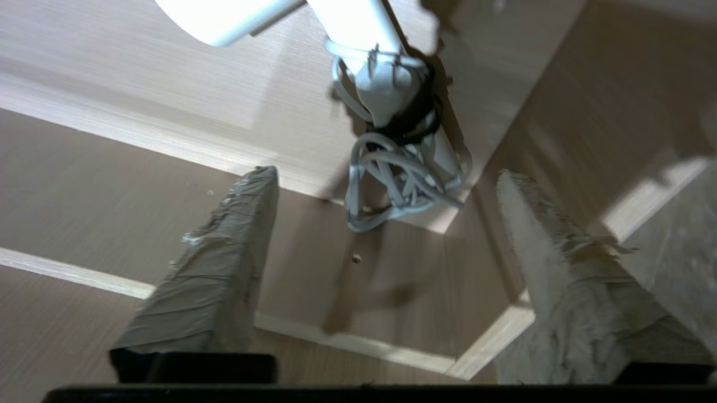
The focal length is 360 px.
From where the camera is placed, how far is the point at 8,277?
229 mm

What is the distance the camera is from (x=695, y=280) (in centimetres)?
19.2

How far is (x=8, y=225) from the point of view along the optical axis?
9.30 inches
